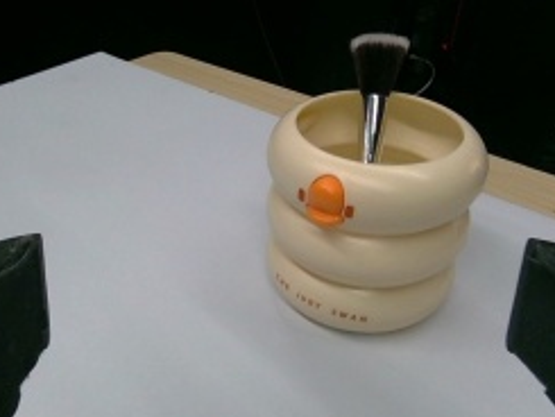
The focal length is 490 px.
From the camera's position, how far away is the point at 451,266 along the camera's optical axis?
26.1 centimetres

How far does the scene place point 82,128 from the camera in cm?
44.8

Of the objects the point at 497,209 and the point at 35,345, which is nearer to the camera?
the point at 35,345

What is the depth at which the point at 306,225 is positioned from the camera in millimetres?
232

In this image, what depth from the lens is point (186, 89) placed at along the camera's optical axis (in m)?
0.518

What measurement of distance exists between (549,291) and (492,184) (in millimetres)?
361

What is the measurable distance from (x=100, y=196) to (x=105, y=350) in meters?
0.145

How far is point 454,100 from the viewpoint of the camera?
1773 mm

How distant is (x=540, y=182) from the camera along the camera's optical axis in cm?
42.2

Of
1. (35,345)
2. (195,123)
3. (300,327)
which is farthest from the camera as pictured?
(195,123)

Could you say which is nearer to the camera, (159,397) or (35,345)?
(35,345)

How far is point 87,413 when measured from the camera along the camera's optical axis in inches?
8.65

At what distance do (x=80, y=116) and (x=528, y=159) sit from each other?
132.7 cm

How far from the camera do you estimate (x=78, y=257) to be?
305 mm

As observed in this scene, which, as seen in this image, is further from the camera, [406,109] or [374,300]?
[406,109]

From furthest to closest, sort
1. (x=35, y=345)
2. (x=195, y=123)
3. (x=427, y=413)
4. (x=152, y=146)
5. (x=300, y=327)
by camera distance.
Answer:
1. (x=195, y=123)
2. (x=152, y=146)
3. (x=300, y=327)
4. (x=427, y=413)
5. (x=35, y=345)

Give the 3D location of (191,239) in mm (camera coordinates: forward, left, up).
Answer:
(322, 57, -20)

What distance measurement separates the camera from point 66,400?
8.85 inches

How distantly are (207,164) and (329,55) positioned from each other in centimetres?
119.9

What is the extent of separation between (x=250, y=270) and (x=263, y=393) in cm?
8.3

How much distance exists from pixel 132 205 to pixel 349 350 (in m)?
0.188

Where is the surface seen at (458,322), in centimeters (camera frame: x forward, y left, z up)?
(27.0, -9.5, -6.1)

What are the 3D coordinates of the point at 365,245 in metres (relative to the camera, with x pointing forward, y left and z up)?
(0.223, -0.039, -0.017)
